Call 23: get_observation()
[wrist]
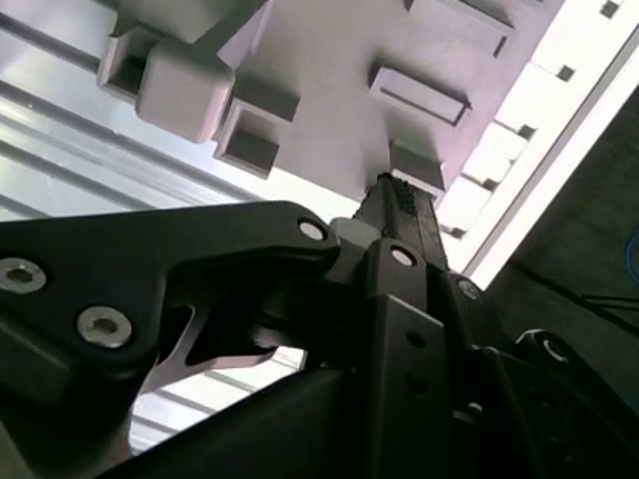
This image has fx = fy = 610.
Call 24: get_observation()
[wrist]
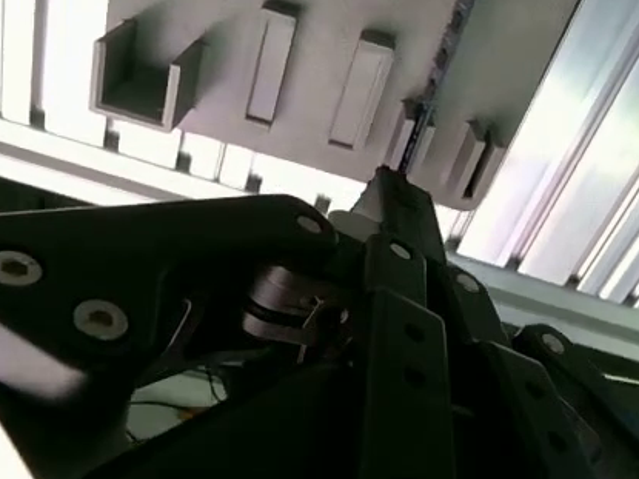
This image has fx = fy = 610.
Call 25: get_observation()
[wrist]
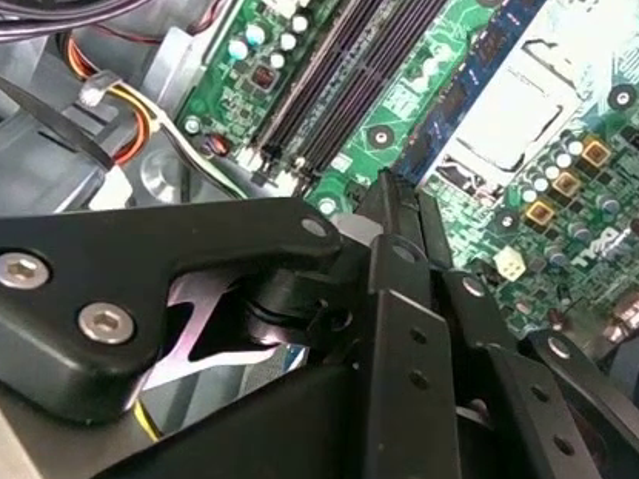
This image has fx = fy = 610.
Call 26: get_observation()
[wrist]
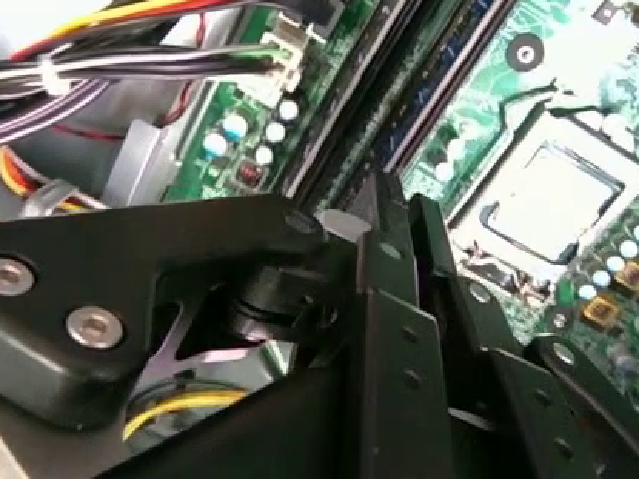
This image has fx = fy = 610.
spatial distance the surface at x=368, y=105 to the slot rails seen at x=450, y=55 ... 3.0 cm
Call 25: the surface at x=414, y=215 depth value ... 15.2 cm
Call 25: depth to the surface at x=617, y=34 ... 24.6 cm
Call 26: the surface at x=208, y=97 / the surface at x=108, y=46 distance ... 5.9 cm
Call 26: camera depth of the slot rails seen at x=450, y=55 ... 18.3 cm
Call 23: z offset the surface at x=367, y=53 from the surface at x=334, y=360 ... 23.7 cm
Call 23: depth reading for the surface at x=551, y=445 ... 8.2 cm
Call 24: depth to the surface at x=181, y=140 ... 33.5 cm
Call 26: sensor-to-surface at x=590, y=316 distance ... 22.8 cm
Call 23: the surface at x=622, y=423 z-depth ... 10.5 cm
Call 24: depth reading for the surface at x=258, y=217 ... 11.3 cm
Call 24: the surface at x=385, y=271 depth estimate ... 11.4 cm
